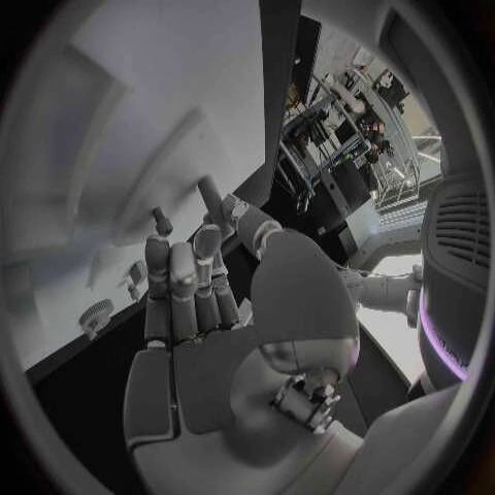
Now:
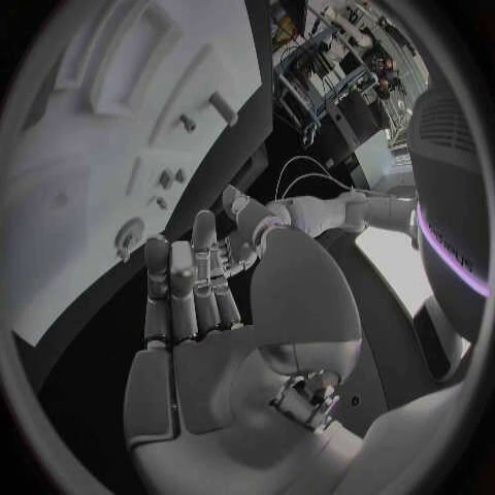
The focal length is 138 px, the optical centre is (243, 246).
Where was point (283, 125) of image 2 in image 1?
[276, 188]
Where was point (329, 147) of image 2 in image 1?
[322, 216]
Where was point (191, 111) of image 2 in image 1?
[166, 205]
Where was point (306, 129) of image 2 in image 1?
[300, 195]
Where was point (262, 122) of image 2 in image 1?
[259, 196]
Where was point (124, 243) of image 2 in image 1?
[89, 325]
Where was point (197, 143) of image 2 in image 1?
[180, 230]
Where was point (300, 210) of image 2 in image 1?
hidden
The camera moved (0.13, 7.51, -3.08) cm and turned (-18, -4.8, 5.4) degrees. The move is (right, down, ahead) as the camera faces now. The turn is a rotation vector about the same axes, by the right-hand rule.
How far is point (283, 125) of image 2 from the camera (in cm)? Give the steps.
Match in image 1: (276, 188)
Lens distortion: too large to triangulate
Depth ≈ 249.4 cm
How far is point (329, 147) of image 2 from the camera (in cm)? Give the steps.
Match in image 1: (322, 216)
Lens distortion: too large to triangulate
Depth ≈ 89.0 cm
